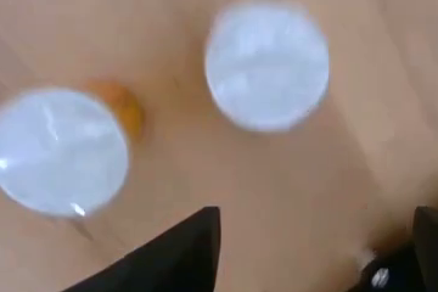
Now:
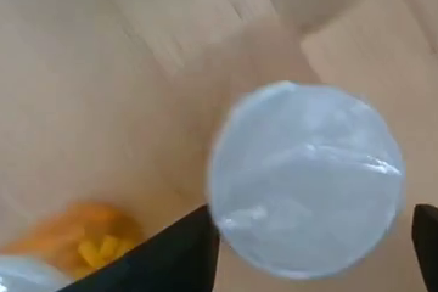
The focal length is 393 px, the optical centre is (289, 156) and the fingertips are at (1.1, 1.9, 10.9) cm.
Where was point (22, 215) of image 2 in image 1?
[47, 84]
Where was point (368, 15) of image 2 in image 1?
out of view
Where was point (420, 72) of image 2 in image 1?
[361, 5]
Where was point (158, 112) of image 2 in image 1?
[159, 14]
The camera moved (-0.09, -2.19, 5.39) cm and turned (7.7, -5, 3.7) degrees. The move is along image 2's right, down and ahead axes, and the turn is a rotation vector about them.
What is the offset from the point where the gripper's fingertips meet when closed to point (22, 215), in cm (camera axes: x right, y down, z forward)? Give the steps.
In image 1: (47, 84)
Lens distortion: small
Corrected for the turn = (47, 84) rotated by (-7.7, 5, -3.7) degrees = (92, 153)
Parallax in x = 92 - 22 = 70 px
Pixels from centre = 92 - 289 = -197 px
Depth = (focal length * move right - pixels from centre * move ahead) / parallax = (393 * (-0.09) - (-197) * 5.39) / 70 = (-35.37 - (-1061.83)) / 70 = 1026.46 / 70 = 14.7 cm
Right of the camera ≈ -10.2 cm
Down from the camera ≈ 2.2 cm
Offset = (right, down, depth) - fingertips = (-10.2, 2.2, 14.7) - (1.1, 1.9, 10.9) = (-11.3, 0.3, 3.8) cm
Between the fingers? no
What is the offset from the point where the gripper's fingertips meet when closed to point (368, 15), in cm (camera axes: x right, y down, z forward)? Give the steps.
In image 1: out of view, so can't triangulate
Estimated depth ≈ 15.0 cm
Right of the camera = (x - centre x) * depth / focal length = (368 - 289) * 15.0 / 393 = 3.0 cm
Down from the camera = (y - centre y) * depth / focal length = (15 - 156) * 15.0 / 393 = -5.4 cm
Offset = (right, down, depth) - fingertips = (3.0, -5.4, 15.0) - (1.1, 1.9, 10.9) = (1.9, -7.3, 4.1) cm
Between the fingers? no
